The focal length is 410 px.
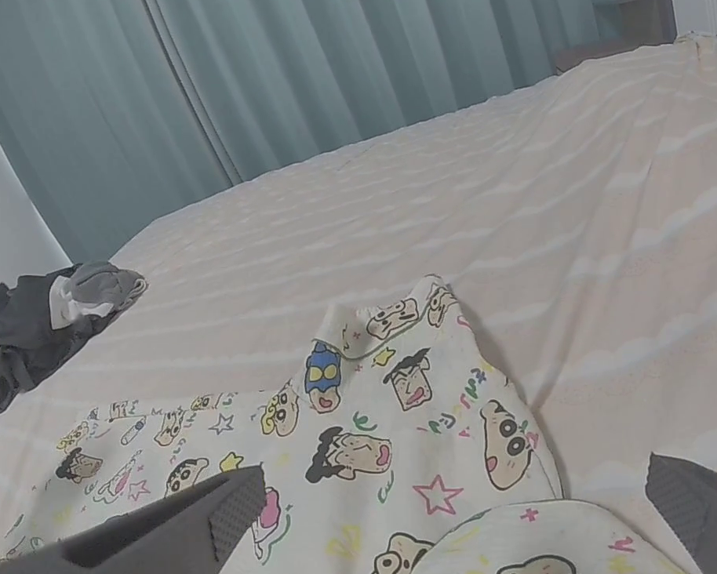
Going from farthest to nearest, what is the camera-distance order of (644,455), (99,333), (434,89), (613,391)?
1. (434,89)
2. (99,333)
3. (613,391)
4. (644,455)

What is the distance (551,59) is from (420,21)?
494 millimetres

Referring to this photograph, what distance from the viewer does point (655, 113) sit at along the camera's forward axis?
11.98 inches

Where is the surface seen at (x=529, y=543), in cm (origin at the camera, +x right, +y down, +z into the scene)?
(7.1, 11.6, 15.3)

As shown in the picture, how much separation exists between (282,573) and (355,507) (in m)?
0.058

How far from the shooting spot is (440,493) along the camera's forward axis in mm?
213

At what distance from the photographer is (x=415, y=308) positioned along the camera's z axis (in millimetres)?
367

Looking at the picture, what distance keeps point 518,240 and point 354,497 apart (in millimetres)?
278

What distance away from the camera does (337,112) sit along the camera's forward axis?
1492mm

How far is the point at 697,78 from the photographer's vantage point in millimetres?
314

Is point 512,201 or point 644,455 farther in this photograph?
point 512,201

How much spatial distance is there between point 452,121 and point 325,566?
980mm

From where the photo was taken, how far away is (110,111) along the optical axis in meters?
1.747

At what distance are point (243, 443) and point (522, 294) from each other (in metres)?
0.264

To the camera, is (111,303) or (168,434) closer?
(168,434)

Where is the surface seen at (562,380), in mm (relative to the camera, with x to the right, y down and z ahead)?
(127, 61, 233)

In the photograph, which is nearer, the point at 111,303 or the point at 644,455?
the point at 644,455

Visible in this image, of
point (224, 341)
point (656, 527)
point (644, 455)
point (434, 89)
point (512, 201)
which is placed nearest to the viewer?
point (656, 527)

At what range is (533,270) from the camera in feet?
1.081

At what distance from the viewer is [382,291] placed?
0.434 meters

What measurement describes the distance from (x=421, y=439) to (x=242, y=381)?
0.769ft

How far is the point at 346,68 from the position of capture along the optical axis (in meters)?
1.385

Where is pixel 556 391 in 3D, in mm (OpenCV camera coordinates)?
(122, 68, 230)
